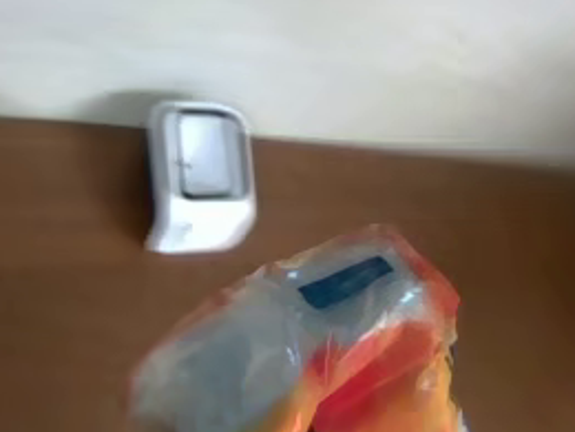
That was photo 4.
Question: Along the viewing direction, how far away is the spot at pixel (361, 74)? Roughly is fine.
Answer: 75 centimeters.

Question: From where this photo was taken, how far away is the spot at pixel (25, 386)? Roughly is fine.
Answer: 55 centimeters.

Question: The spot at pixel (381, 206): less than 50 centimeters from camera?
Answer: No.

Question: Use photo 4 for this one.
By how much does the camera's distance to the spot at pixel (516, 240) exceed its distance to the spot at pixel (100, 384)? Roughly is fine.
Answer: 37 centimeters.

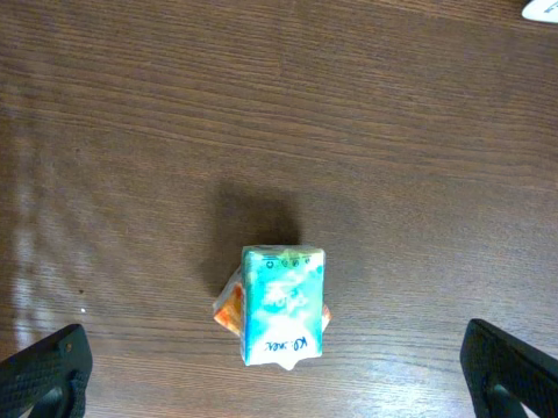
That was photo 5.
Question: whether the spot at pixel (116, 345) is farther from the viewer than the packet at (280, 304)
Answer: Yes.

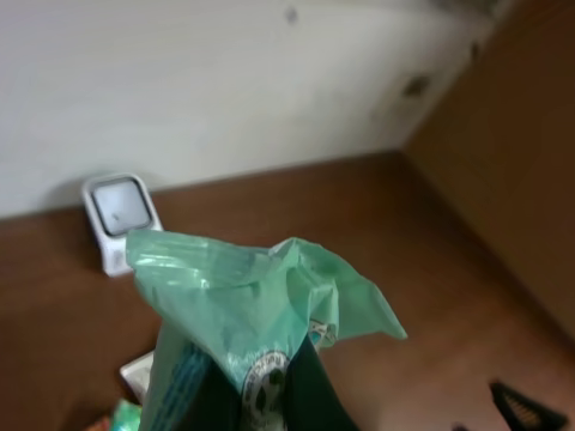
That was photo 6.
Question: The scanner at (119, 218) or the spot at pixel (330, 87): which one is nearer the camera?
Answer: The scanner at (119, 218).

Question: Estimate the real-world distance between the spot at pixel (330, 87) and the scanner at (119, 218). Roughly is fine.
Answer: 44 centimeters.

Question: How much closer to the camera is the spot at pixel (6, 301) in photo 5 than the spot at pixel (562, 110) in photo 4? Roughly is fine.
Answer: 66 centimeters.

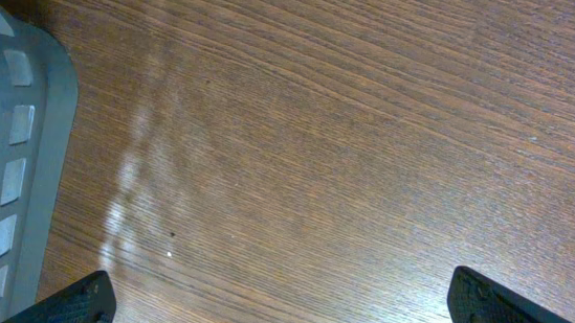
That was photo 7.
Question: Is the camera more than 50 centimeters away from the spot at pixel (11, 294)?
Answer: No.

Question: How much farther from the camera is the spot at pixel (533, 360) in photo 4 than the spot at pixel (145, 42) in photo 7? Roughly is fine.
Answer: 65 centimeters.

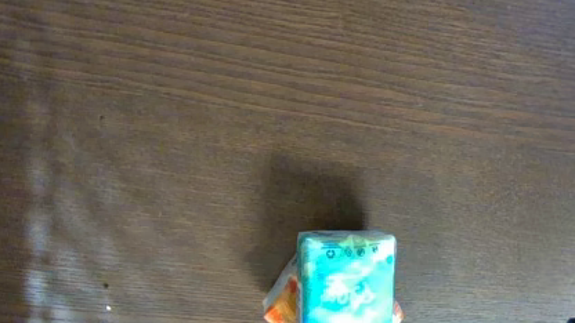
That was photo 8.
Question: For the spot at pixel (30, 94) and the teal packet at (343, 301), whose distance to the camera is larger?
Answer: The spot at pixel (30, 94).

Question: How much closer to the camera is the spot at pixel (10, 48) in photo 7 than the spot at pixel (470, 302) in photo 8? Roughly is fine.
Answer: 11 centimeters.

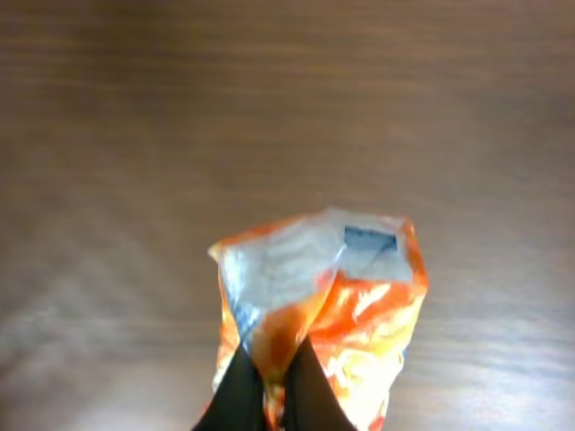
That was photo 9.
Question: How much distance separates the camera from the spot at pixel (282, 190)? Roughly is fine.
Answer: 21 centimeters.

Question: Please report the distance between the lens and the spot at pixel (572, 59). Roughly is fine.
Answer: 18 centimeters.

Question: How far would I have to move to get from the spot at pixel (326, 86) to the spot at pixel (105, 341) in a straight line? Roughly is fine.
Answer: 21 centimeters.

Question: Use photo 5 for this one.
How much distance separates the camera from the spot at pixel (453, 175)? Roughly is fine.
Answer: 28 centimeters.

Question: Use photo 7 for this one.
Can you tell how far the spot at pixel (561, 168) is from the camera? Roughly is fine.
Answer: 19 centimeters.

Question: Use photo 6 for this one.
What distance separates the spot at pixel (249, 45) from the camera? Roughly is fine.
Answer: 55 centimeters.

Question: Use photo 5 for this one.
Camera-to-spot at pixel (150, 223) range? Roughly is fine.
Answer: 28 centimeters.

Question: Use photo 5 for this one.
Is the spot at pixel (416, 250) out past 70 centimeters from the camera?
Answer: No.

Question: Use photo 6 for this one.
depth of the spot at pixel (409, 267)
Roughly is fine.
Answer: 82 centimeters.

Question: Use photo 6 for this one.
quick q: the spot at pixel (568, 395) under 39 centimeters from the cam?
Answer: No.

